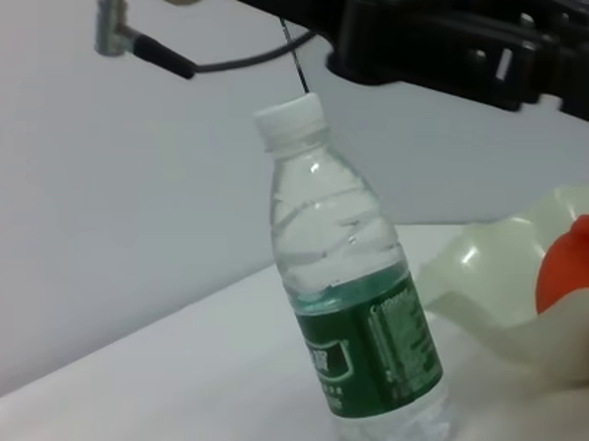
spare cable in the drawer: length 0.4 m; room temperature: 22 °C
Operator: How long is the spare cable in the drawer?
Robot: 0.4 m
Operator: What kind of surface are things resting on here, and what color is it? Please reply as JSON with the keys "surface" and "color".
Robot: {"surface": "smooth flat tabletop", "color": "white"}
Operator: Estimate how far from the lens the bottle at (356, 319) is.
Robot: about 41.0 cm
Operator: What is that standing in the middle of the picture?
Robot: It is a clear plastic water bottle with a green label and a white cap.
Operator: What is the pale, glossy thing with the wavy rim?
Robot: It looks like a bowl or dish with something red-orange in it.
